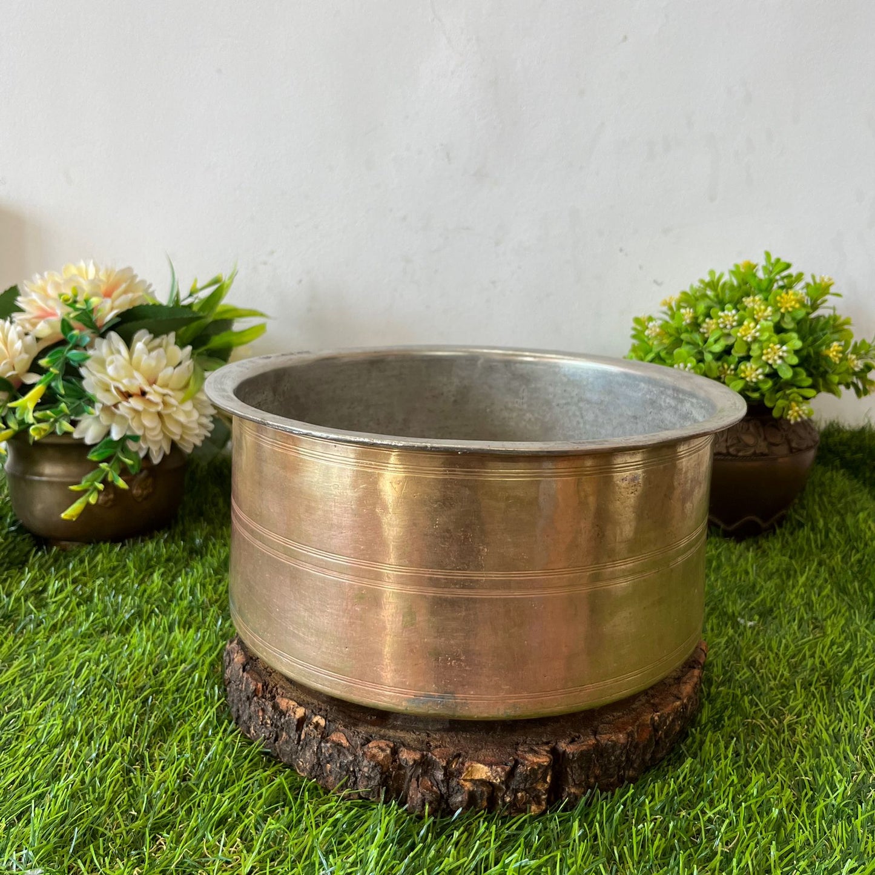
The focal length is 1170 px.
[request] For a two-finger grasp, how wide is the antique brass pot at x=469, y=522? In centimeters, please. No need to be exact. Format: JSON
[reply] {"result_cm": 23}
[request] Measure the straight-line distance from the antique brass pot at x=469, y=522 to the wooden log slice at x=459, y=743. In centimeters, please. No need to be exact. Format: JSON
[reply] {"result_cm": 12}
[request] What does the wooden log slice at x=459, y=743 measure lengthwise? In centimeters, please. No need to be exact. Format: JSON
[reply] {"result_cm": 22}
